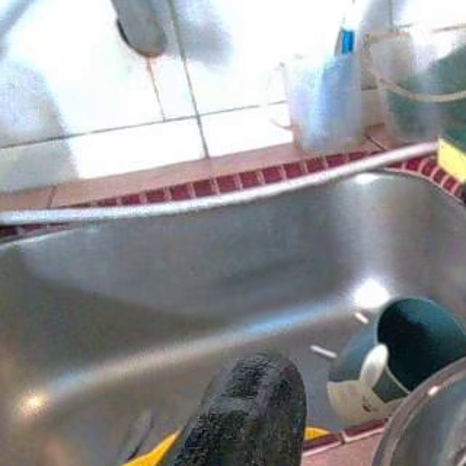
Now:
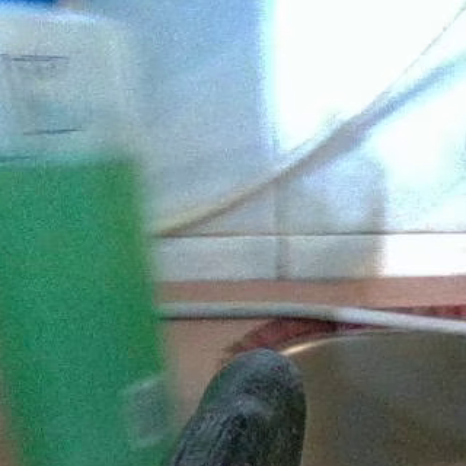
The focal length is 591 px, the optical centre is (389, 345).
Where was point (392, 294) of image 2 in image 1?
[80, 192]
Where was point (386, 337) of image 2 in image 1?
[63, 232]
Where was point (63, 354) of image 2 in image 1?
out of view
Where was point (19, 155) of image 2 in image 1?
out of view
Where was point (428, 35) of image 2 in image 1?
out of view
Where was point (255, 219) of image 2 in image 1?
out of view
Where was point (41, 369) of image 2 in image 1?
out of view
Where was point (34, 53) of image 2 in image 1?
out of view
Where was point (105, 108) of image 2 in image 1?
out of view
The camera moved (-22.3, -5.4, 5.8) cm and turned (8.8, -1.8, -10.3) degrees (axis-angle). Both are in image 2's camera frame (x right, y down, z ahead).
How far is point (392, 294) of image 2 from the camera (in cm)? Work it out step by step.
In image 1: (80, 192)
Lens distortion: small
Without the rotation = (80, 192) rotated by (-8.8, 1.8, 10.3) degrees = (136, 239)
Parallax in x = 136 - 392 = -256 px
Pixels from centre = 136 - 389 = -253 px
Depth = (focal length * move right - pixels from centre * move ahead) / parallax = (591 * (-22.3) - (-253) * 5.8) / (-256) = (-13179.3 - (-1467.4)) / (-256) = -11711.9 / (-256) = 45.7 cm
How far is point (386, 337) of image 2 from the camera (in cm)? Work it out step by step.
In image 1: (63, 232)
Lens distortion: small
Without the rotation = (63, 232) rotated by (-8.8, 1.8, 10.3) degrees = (111, 272)
Parallax in x = 111 - 386 = -275 px
Pixels from centre = 111 - 389 = -278 px
Depth = (focal length * move right - pixels from centre * move ahead) / parallax = (591 * (-22.3) - (-278) * 5.8) / (-275) = (-13179.3 - (-1612.4)) / (-275) = -11566.9 / (-275) = 42.1 cm
